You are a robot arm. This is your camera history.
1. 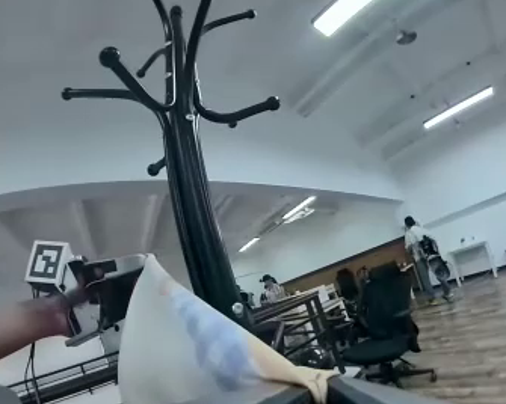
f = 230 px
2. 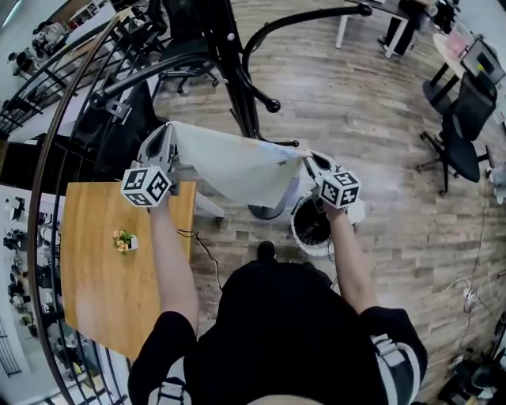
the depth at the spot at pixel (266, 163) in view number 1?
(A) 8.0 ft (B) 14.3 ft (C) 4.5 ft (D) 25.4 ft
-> (A) 8.0 ft
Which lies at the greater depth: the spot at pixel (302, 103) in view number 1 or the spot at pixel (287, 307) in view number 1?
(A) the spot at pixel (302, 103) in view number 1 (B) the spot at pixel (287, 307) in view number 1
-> (A) the spot at pixel (302, 103) in view number 1
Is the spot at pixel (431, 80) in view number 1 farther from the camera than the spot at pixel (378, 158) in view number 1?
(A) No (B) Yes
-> (A) No
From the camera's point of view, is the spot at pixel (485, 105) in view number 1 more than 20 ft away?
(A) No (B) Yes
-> (A) No
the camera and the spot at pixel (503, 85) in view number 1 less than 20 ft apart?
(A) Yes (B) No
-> (A) Yes
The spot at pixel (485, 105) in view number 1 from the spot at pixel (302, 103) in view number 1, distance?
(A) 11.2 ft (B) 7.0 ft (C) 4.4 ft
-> (A) 11.2 ft
